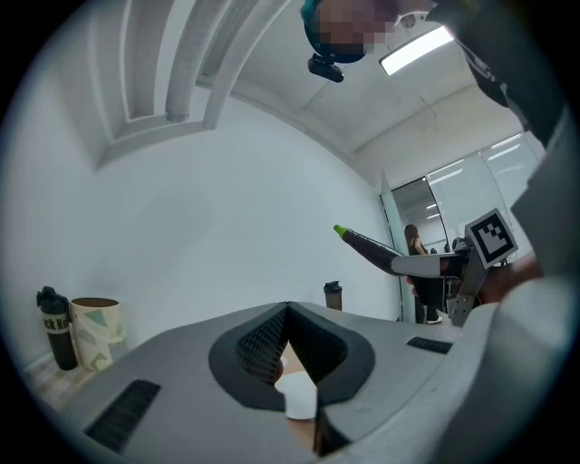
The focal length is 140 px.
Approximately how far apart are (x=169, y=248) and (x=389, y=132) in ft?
11.18

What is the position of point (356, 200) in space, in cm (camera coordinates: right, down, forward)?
(84.3, -38.1, 162.1)

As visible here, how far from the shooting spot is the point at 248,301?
0.61 m

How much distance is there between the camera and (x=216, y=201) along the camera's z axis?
647 millimetres

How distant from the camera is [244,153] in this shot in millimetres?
832

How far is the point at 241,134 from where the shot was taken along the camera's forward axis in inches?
34.16

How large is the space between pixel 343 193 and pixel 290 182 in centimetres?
76.0

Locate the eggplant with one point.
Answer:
[371,243]

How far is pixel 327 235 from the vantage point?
109.5cm

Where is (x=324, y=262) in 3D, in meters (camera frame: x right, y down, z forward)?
(0.258, 0.237, 0.989)

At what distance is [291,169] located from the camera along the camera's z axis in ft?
3.51

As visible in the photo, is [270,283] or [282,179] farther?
[282,179]

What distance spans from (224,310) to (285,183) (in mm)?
884

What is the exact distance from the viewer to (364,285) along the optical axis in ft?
3.98

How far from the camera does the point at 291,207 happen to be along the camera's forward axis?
3.095ft

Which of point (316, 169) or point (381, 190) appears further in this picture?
point (381, 190)

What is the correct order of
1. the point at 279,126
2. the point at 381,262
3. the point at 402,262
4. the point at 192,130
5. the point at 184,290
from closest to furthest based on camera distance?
the point at 402,262 → the point at 381,262 → the point at 184,290 → the point at 192,130 → the point at 279,126

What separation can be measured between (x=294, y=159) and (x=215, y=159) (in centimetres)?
67.8
